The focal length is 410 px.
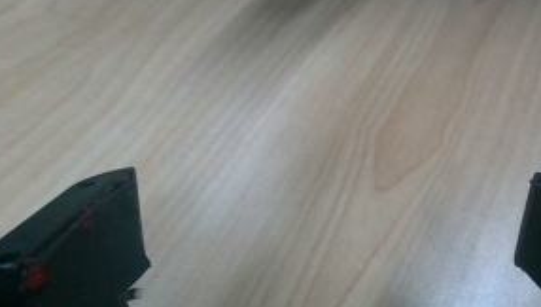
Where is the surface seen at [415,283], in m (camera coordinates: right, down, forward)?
(0.046, 0.041, 0.125)

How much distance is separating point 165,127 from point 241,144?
0.031 m

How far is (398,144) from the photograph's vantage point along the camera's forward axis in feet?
0.513

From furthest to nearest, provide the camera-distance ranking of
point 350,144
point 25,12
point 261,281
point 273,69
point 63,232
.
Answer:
point 25,12 → point 273,69 → point 350,144 → point 261,281 → point 63,232

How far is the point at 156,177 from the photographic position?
15.0 cm

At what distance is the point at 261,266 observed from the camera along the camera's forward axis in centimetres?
13.0

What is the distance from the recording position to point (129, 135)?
16.1 centimetres

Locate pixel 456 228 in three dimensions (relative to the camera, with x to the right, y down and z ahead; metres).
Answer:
(0.064, 0.025, 0.136)

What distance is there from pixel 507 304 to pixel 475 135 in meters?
0.066

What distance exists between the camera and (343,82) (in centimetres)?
17.6

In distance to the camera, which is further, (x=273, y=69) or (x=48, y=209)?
(x=273, y=69)

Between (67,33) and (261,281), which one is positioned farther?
(67,33)

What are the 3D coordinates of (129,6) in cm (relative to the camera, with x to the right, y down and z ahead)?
(-6.8, -7.1, 20.7)

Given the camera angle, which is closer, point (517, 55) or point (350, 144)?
point (350, 144)

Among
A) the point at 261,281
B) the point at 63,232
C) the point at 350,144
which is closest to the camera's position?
the point at 63,232

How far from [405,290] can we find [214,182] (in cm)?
7.4

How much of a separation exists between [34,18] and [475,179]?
0.683 ft

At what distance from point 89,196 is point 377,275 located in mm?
89

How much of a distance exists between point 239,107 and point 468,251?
0.100 m

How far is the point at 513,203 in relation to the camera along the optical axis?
141mm

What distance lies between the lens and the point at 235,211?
0.141 m

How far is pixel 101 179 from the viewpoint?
86 millimetres

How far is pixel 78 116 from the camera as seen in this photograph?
0.547ft
